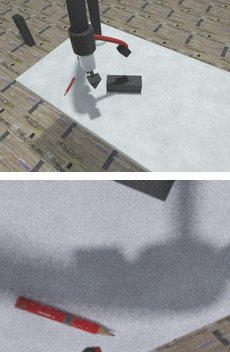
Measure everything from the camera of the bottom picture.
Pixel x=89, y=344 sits 27.3 centimetres from the camera.
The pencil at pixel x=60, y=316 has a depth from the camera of 23.4 centimetres.
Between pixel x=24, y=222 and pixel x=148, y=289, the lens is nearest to pixel x=24, y=222.
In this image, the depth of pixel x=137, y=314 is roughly 24.2 centimetres.
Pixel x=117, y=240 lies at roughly 19.3 centimetres from the camera.
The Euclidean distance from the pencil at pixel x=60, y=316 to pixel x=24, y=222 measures 8.2 centimetres.
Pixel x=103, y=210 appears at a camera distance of 18.0 centimetres.
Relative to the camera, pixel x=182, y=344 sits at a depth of 133.2 centimetres.
